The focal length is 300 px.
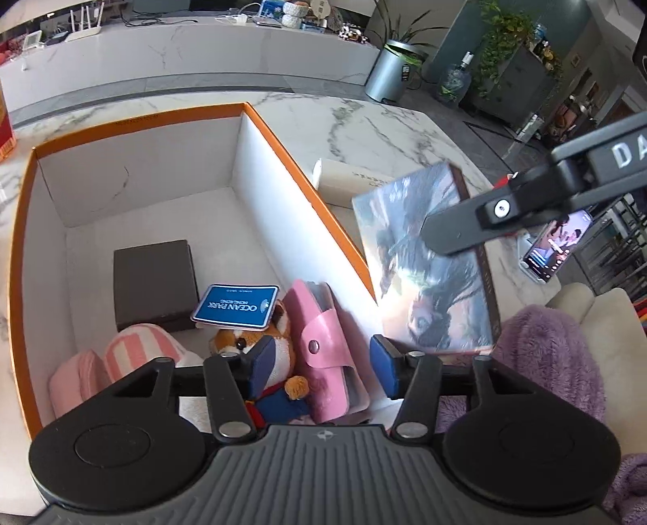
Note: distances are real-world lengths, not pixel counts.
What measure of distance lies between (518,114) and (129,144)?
147.06 inches

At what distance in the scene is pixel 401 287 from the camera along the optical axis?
0.445 ft

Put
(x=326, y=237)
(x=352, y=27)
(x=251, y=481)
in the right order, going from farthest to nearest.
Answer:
(x=352, y=27), (x=326, y=237), (x=251, y=481)

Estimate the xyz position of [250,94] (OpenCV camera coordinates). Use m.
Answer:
(-0.142, -0.337, 0.498)

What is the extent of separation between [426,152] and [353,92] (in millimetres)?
1406

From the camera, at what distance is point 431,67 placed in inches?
82.12

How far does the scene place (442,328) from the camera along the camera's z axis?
124mm

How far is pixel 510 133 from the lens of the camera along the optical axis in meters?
2.773

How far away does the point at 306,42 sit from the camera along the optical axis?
4.577 ft

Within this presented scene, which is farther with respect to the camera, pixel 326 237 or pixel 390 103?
pixel 390 103

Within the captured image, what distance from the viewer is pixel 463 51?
1950 millimetres

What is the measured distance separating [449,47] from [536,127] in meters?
1.826

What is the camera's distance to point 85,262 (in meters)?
0.230

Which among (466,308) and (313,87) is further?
(313,87)

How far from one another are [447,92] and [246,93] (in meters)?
2.422

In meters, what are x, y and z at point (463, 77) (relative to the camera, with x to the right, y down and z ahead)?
(1.209, -1.674, 2.029)

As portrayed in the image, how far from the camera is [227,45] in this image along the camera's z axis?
1.228 m

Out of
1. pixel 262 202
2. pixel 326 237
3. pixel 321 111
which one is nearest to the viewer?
pixel 326 237

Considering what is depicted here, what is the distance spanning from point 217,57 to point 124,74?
1.716 ft

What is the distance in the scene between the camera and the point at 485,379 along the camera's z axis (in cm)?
7.6

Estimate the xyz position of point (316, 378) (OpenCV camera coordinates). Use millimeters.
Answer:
(-5, 72, 194)

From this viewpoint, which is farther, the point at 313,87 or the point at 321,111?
the point at 313,87

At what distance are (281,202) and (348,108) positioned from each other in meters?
0.448
